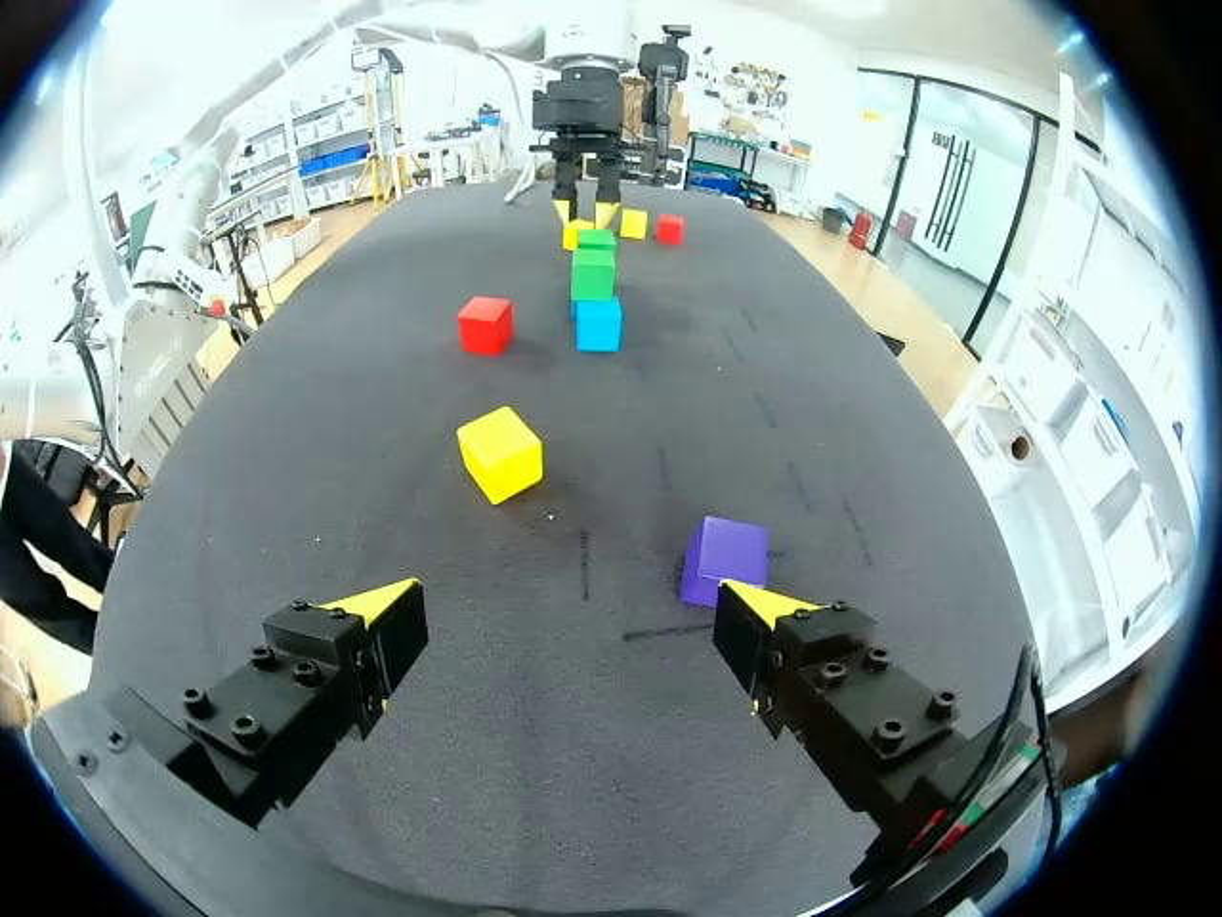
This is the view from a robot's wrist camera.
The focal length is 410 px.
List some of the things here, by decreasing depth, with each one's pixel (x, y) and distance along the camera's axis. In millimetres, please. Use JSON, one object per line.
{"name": "yellow cube", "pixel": [634, 222], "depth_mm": 438}
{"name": "red cube", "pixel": [671, 228], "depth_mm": 432}
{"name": "green cube", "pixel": [600, 239], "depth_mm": 290}
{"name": "green cube", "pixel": [592, 277], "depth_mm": 272}
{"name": "blue cube", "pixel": [598, 321], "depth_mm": 270}
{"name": "red cube", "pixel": [485, 325], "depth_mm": 261}
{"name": "yellow cube", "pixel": [499, 449], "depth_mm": 181}
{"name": "purple cube", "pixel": [718, 549], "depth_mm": 151}

